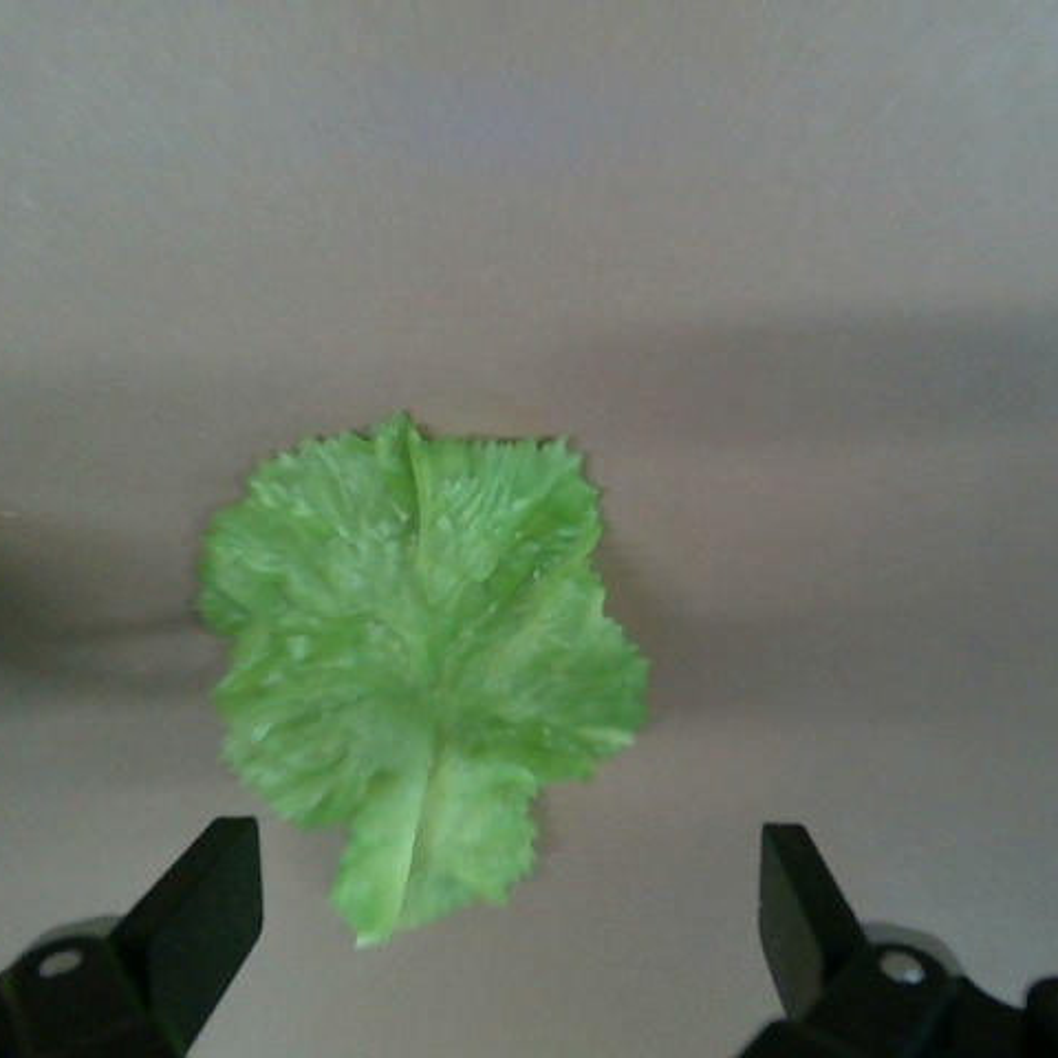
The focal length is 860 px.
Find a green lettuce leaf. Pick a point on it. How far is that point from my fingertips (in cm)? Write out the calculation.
Where the fingertips would meet: pixel (517, 843), depth ≈ 16.4 cm
Green lettuce leaf: pixel (433, 666), depth ≈ 22.9 cm
Forward = object depth - fingertip depth = 22.9 - 16.4 = 6.5 cm
Right of the fingertips ≈ -2.7 cm
Down from the fingertips ≈ -2.4 cm
Straight-line distance = sqrt(forward^2 + right^2 + down^2) = sqrt(6.5^2 + (-2.7)^2 + (-2.4)^2) = 7.4 cm
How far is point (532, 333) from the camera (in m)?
0.216
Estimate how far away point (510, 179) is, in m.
0.203
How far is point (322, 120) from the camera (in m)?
0.197
